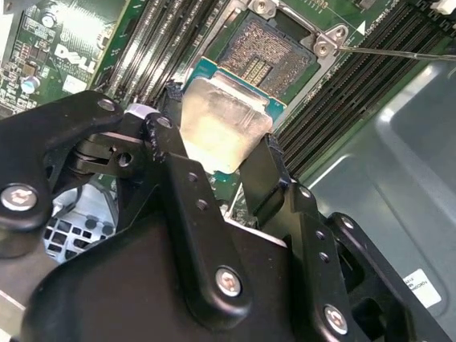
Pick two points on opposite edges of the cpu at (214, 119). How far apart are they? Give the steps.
True size ≈ 4.0 cm
Opposite edges: (182, 100), (256, 143)
Size in pixels = √((256 - 182)² + (143 - 100)²) = 86 px
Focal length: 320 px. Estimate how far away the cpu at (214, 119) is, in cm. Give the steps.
Depth = focal length × true size / size in pixels = 320 × 4.0 / 86 = 14.9 cm
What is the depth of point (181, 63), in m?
0.197
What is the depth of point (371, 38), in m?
0.188
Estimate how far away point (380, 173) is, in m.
0.200
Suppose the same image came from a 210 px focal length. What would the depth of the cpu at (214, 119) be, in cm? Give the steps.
Depth = focal length × true size / size in pixels = 210 × 4.0 / 86 = 9.8 cm
